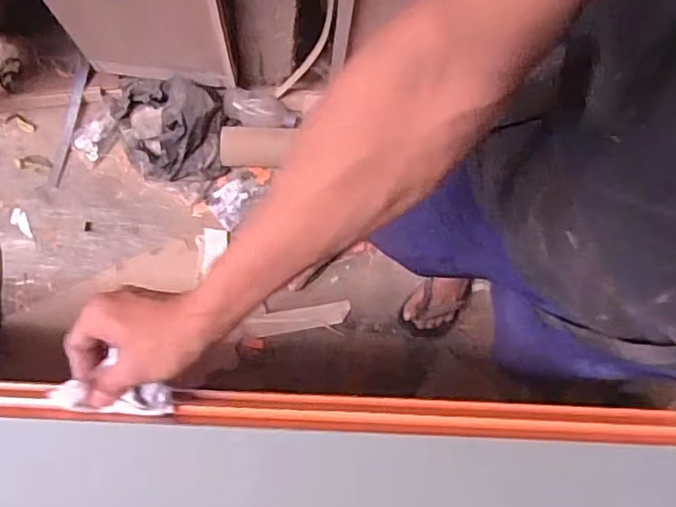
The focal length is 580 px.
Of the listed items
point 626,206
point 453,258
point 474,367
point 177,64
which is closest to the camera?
point 626,206

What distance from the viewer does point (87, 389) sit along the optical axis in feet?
1.524

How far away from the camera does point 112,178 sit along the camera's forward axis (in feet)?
4.495

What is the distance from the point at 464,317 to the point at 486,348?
86 millimetres

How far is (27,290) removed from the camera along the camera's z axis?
4.335 feet

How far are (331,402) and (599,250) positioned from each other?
256mm

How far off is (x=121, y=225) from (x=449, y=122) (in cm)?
118.3

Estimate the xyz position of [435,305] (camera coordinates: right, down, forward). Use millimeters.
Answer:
(224, 120, 1379)

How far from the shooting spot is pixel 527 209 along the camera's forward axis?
52.0cm

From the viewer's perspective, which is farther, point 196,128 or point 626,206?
point 196,128

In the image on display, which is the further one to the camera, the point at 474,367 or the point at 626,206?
the point at 474,367

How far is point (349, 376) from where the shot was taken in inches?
54.60

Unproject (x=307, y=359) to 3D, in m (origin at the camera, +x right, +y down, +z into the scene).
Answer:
(-0.073, 0.248, 1.382)

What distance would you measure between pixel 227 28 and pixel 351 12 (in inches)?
13.35

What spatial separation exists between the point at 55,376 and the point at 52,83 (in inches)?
27.00

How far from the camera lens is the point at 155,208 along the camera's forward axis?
1.371m

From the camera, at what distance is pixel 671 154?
1.108 feet

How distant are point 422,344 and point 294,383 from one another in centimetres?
31.7

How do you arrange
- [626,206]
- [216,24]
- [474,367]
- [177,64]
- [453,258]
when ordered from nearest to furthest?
[626,206], [453,258], [216,24], [177,64], [474,367]

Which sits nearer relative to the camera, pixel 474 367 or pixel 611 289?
pixel 611 289

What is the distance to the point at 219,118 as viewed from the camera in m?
1.307

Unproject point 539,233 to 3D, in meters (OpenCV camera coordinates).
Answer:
(0.176, -0.018, 0.522)

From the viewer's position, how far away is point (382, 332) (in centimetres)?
140.6
